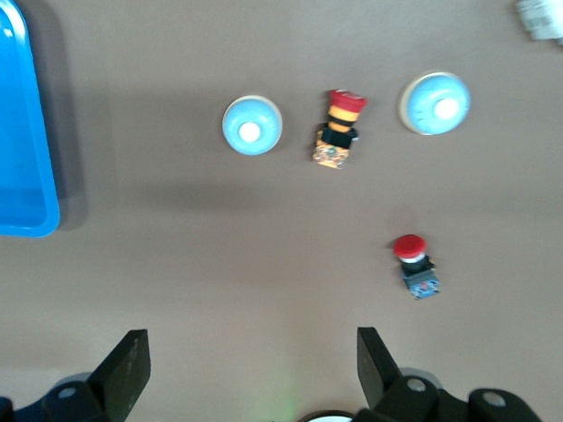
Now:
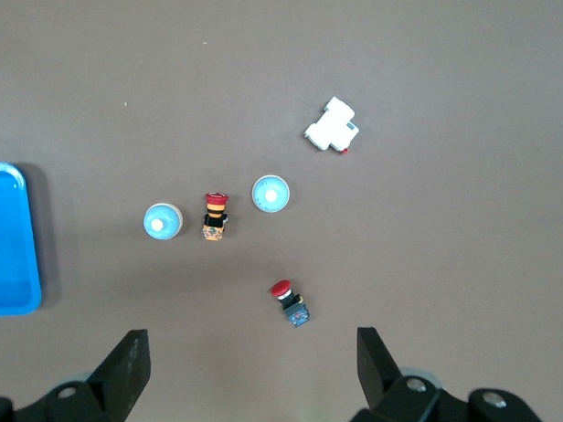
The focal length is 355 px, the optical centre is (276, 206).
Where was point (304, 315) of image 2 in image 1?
[433, 287]
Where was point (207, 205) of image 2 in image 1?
[331, 109]
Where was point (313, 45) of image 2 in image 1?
out of view
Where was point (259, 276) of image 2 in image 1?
[379, 225]
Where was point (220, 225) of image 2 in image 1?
[347, 145]
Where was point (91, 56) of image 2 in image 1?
out of view
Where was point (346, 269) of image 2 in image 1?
[508, 232]
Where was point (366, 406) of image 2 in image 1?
on the gripper
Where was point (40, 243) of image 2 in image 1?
[56, 135]
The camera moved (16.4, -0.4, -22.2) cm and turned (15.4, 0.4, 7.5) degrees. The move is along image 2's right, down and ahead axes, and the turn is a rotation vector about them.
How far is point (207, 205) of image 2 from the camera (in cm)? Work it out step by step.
In image 1: (331, 109)
Lens distortion: small
With the camera's turn undone = (331, 109) rotated by (-15.4, -0.4, -7.5) degrees = (320, 201)
Disparity in x = 320 - 207 = 113 px
Pixels from centre = 320 - 276 = 44 px
Depth = (focal length × move right - pixels from centre × move ahead) / disparity = (355 × 16.4 - 44 × (-22.2)) / 113 = (5822 - (-976.8)) / 113 = 6798.8 / 113 = 60.2 cm
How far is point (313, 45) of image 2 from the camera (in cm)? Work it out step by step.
In image 1: out of view, so can't triangulate
Estimated depth ≈ 58.0 cm
